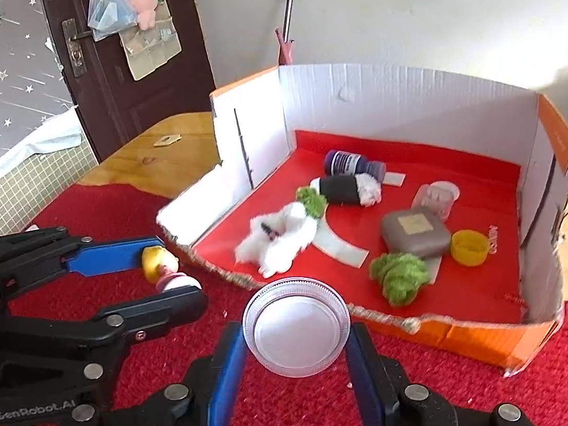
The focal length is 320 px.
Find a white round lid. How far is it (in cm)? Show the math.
Location: (297, 322)
Edges: (296, 278), (296, 377)
Size in the image = 377 - 278 = 99 px
Actual size ≈ 4.0 cm
Distance from the camera = focal length × actual size / size in the image = 320 × 4.0 / 99 = 12.9 cm
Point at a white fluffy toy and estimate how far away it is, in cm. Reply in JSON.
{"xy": [271, 249], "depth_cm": 21.6}
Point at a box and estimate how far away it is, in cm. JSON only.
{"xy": [498, 140], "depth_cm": 24.5}
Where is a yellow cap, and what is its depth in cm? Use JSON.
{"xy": [470, 245], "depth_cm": 21.4}
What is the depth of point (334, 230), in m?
0.262
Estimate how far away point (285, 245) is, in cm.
21.8
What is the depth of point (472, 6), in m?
0.760
